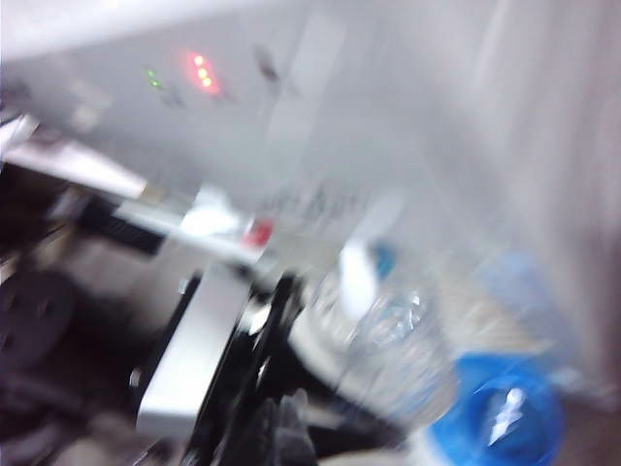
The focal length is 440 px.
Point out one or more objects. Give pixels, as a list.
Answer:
- small white cold water outlet (358, 277)
- plastic mug (388, 349)

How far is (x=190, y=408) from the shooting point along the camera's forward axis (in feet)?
0.59

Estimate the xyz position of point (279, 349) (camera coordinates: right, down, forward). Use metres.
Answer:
(-0.020, 0.066, 0.250)

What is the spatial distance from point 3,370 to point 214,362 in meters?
0.12

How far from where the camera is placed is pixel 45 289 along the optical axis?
236 millimetres

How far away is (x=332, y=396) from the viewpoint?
251mm

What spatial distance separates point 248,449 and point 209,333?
11.1 cm

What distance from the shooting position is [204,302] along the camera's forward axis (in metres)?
0.19

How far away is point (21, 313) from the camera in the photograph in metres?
0.23

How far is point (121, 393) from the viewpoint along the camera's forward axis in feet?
0.87

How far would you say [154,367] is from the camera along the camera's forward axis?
0.17 metres

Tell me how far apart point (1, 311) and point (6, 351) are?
0.074ft

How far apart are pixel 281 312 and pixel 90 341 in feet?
0.34

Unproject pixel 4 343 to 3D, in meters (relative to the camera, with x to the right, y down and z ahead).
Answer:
(-0.154, 0.055, 0.217)

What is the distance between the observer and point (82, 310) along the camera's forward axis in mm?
238
